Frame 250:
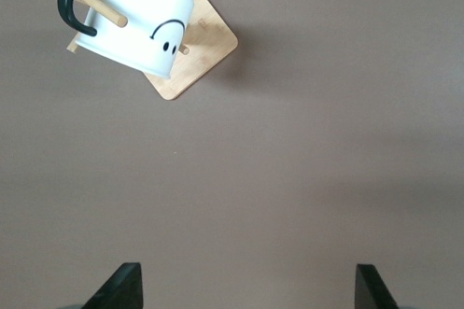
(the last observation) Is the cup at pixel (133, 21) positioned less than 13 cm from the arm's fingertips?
No.
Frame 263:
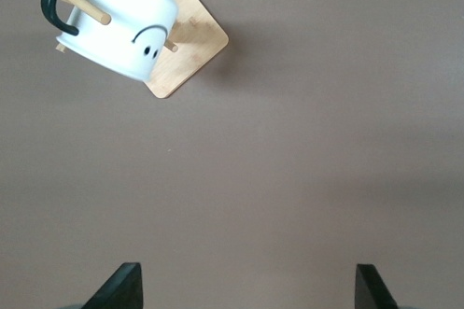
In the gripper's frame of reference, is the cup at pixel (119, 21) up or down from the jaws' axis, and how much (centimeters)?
up by 15.5
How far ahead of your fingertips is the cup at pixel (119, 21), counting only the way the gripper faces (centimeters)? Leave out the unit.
15.3
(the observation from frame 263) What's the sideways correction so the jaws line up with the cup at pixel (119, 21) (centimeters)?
left by 11.8
